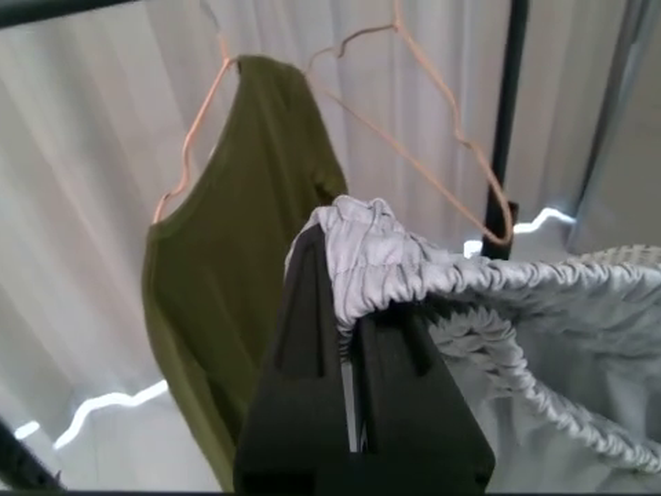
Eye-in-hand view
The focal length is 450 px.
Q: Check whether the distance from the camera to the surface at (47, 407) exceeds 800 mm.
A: Yep.
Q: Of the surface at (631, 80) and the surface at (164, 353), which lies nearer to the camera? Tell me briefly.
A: Should be the surface at (164, 353).
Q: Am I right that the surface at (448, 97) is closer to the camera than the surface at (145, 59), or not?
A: Nope.
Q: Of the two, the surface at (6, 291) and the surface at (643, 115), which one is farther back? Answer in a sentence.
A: I think the surface at (643, 115).
